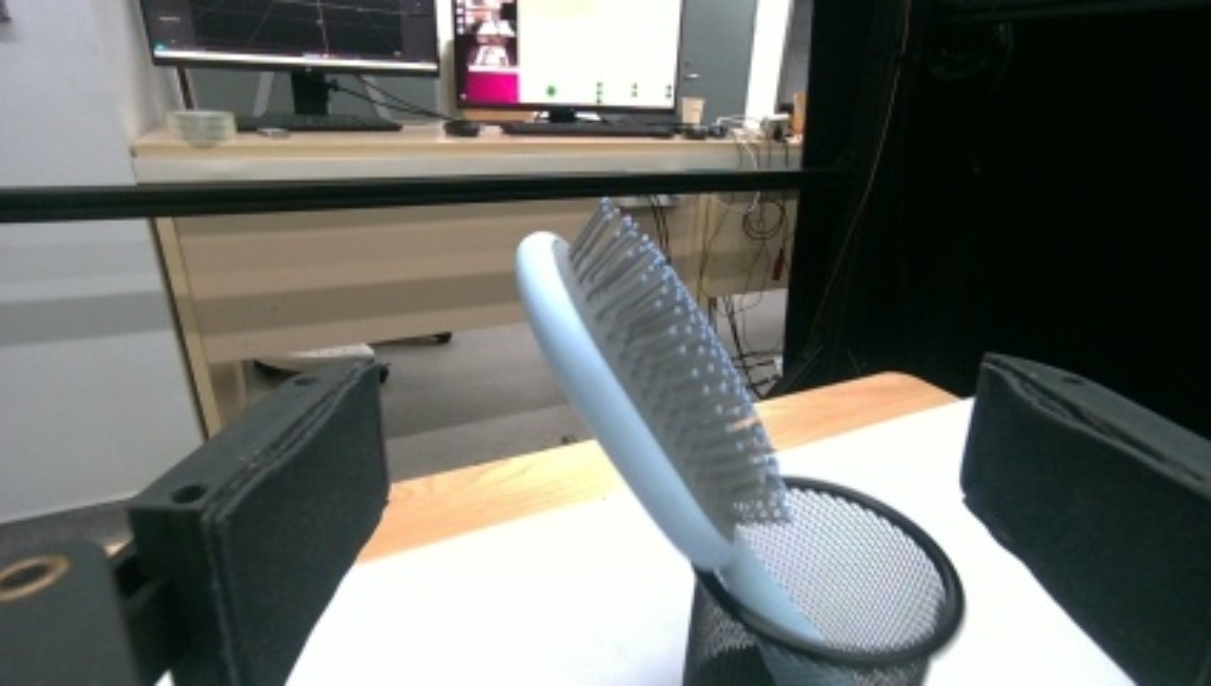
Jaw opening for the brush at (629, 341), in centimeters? 4.2 cm.
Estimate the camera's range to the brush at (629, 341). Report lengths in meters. 0.162 m.
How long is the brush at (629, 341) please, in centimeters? 13.3 cm.
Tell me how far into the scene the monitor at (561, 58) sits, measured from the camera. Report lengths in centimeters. 159.3 cm.
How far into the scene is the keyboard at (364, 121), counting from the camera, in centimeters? 142.6 cm.
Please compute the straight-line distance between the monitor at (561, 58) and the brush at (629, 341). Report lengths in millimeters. 1612 mm.
